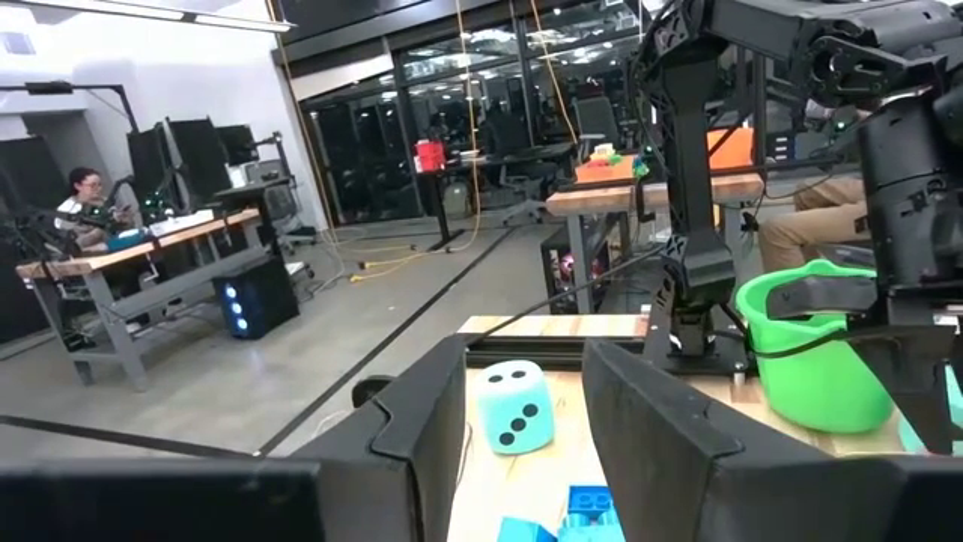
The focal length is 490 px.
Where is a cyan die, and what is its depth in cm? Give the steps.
Pixel: (515, 405)
Edge pixels: (508, 362), (523, 453)
Span in the image = sqrt((523 - 508)**2 + (453 - 362)**2) = 92 px
Physical span ~ 10.4 cm
Depth = focal length * physical span / span in the image = 490 * 10.4 / 92 = 55.4 cm
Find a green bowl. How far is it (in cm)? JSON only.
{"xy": [822, 353], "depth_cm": 45.0}
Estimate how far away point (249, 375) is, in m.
2.988
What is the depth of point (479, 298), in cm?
349.0
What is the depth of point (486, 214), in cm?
545.5
